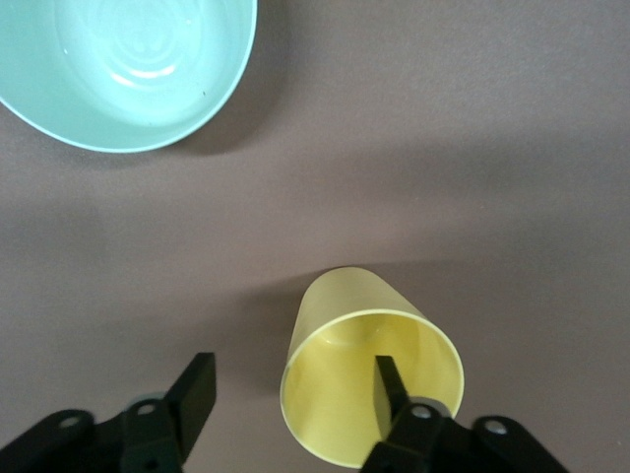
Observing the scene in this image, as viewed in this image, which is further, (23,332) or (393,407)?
(23,332)

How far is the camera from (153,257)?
21.9cm

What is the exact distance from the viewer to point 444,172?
21.6 cm

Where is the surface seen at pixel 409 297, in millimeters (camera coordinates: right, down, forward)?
(57, 35, 235)

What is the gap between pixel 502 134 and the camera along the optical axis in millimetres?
213

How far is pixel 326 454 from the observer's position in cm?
16.5

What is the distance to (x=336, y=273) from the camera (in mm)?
218

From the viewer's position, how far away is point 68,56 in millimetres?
189

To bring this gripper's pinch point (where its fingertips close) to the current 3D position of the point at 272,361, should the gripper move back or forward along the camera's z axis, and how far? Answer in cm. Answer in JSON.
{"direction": "forward", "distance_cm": 7.7}

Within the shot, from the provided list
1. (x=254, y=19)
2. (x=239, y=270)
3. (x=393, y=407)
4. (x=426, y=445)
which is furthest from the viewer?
(x=239, y=270)

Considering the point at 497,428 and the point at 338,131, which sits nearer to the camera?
the point at 497,428

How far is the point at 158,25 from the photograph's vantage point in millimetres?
188

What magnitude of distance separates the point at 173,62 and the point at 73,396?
21.1 cm

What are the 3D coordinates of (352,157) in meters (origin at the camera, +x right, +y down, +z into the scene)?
(0.019, -0.046, 0.211)

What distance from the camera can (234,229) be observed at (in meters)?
0.217

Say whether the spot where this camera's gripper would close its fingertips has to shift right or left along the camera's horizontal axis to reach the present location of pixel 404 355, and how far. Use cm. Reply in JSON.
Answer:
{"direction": "right", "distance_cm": 5.7}

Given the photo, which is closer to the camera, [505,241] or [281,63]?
[281,63]

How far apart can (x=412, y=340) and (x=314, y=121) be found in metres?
0.127

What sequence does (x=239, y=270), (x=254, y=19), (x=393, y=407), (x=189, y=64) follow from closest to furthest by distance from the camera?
(x=393, y=407), (x=254, y=19), (x=189, y=64), (x=239, y=270)

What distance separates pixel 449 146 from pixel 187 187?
147 millimetres

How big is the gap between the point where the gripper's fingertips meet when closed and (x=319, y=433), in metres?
0.028

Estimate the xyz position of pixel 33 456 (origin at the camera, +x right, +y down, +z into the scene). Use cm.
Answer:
(-6.8, 5.2, 9.1)

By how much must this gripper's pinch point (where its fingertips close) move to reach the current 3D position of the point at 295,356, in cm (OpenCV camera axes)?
(0.2, -1.9, -2.1)

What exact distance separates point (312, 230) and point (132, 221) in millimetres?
101

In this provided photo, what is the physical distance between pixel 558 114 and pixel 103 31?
24.5 centimetres

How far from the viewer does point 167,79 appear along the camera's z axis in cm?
19.4

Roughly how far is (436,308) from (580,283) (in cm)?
9.3
